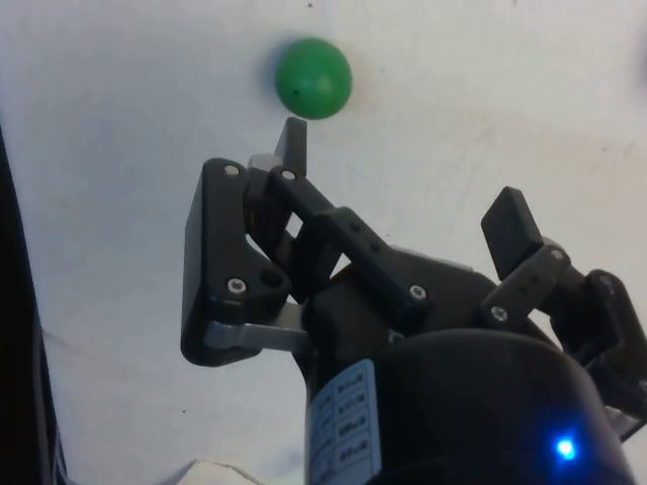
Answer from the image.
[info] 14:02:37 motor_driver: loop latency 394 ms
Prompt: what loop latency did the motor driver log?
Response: it logged a loop latency of 394 ms.

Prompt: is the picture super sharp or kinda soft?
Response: a bit soft and grainy

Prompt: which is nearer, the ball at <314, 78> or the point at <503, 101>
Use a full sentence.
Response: Looking at the ball at <314, 78> and the point at <503, 101>, the camera sits closer to the ball at <314, 78>.

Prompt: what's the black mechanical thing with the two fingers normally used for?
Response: it's a robot gripper, used for grabbing and holding things.

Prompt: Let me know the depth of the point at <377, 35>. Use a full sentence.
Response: From where the picture was taken, the point at <377, 35> is about 0.356 m away.

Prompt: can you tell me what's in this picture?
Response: a black robot gripper with a glowing blue light is over a whitish surface, with a small green ball just beyond one of its fingers.

